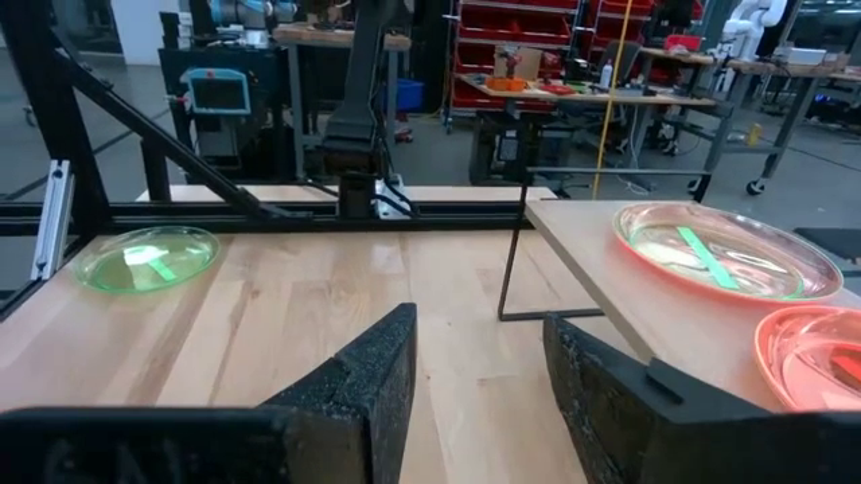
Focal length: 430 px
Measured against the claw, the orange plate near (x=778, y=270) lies right.
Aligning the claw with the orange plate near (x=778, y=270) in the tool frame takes 24.2 cm to the right and 7.3 cm down.
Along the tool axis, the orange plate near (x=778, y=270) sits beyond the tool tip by 19.0 cm.
